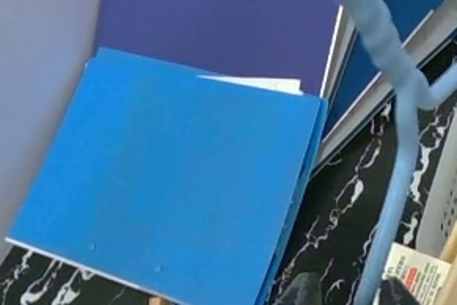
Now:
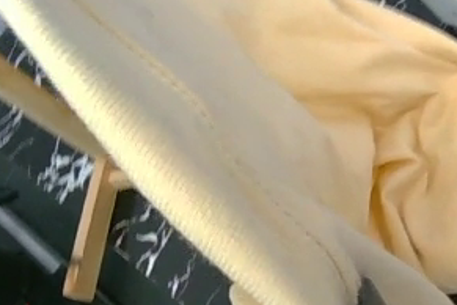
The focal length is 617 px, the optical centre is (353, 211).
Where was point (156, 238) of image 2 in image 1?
out of view
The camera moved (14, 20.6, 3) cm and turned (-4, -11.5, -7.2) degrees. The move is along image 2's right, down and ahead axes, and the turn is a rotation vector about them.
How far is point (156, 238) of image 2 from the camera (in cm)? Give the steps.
Same point in image 1: out of view, so can't triangulate
Depth by eye ≈ 53.2 cm
